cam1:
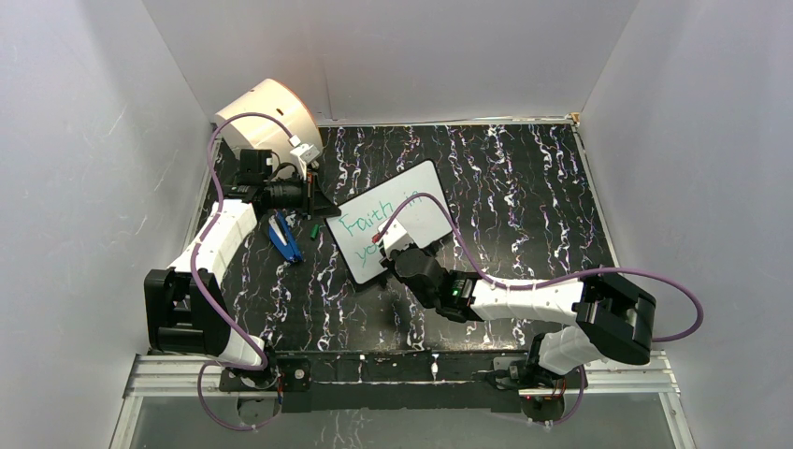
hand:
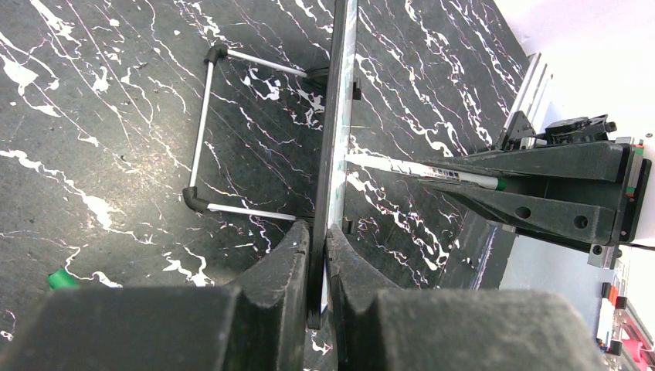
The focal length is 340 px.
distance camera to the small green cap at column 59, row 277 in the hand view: 23 cm
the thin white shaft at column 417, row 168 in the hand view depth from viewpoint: 26 cm
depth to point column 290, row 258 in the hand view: 10 cm
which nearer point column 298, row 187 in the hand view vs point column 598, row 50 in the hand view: point column 298, row 187 in the hand view
